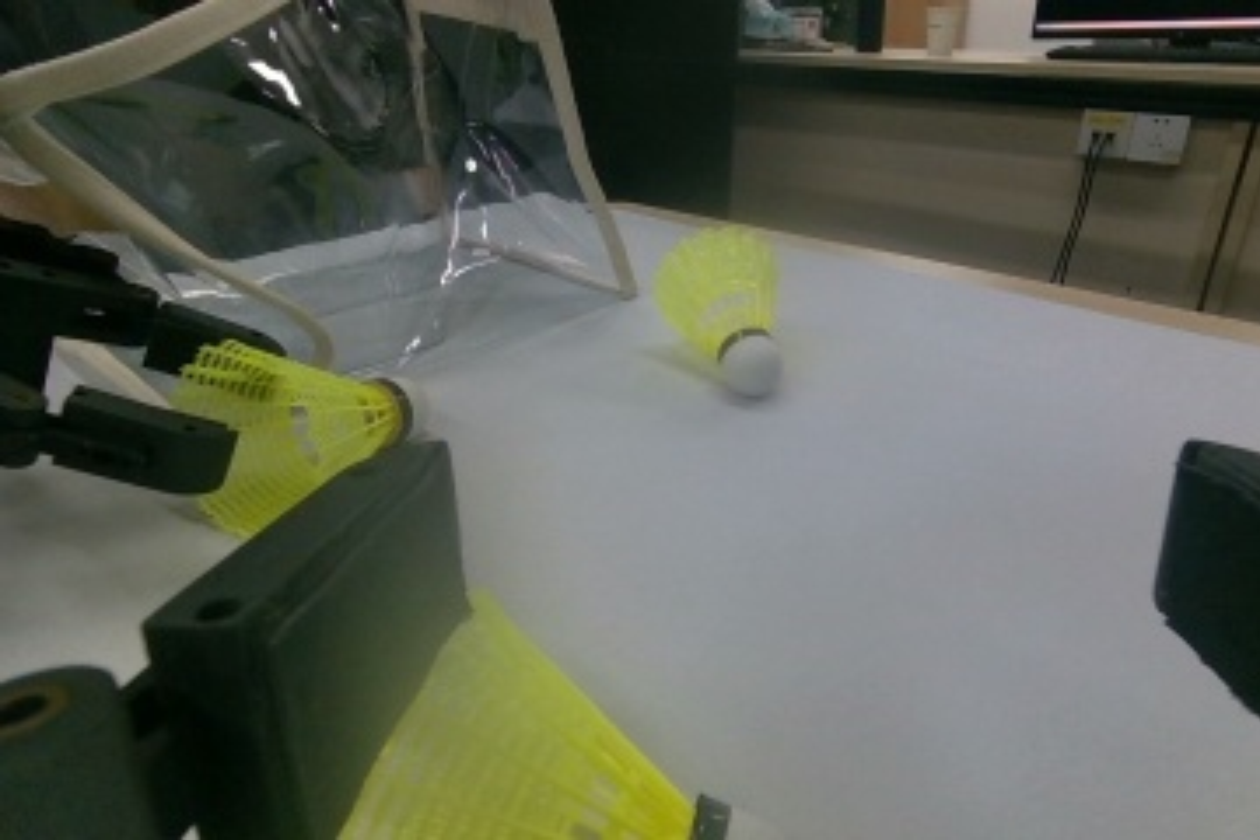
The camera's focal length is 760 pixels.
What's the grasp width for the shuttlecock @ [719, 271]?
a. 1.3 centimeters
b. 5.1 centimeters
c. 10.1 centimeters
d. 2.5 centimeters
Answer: b
